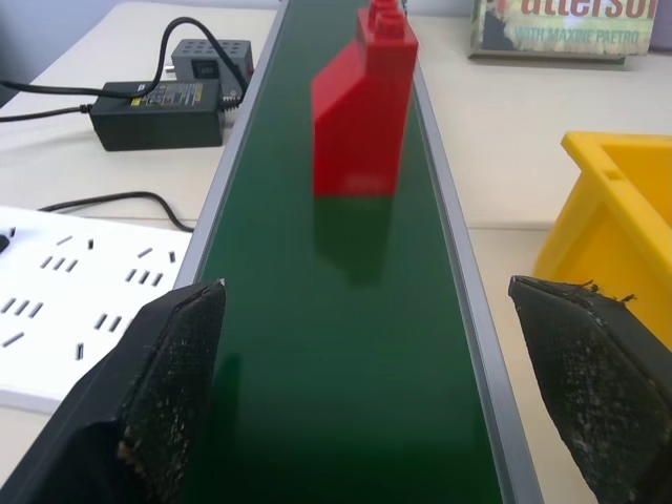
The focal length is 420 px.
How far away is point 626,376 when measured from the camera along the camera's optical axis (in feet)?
0.21

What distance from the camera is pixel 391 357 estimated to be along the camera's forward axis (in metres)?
0.11

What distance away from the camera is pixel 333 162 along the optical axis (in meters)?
0.15

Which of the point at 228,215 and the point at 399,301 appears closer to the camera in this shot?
the point at 399,301

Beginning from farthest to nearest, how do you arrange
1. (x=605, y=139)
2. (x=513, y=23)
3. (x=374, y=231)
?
(x=513, y=23) → (x=605, y=139) → (x=374, y=231)

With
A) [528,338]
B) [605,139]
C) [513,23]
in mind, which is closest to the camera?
[528,338]

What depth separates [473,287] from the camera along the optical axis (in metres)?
0.13

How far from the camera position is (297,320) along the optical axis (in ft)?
0.39

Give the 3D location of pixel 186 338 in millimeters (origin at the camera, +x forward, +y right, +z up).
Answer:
(76, -27, -16)

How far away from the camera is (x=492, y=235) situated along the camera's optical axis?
25.0cm

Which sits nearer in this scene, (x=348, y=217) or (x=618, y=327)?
(x=618, y=327)

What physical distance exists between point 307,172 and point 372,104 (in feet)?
0.15

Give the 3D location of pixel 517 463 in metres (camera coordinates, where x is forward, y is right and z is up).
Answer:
(0.093, 0.041, -0.048)

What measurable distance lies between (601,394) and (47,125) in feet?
1.36

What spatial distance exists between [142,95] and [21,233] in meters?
0.15

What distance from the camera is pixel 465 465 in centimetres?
9.3

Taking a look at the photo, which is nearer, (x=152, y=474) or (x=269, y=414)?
(x=152, y=474)

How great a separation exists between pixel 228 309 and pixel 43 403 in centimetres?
10.1

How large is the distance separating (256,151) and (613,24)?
1.422 feet

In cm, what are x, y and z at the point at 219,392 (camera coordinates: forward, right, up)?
(10.3, -2.9, -3.5)

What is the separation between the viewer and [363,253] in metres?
0.14

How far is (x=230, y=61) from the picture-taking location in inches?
11.92

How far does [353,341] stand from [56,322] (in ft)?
0.45
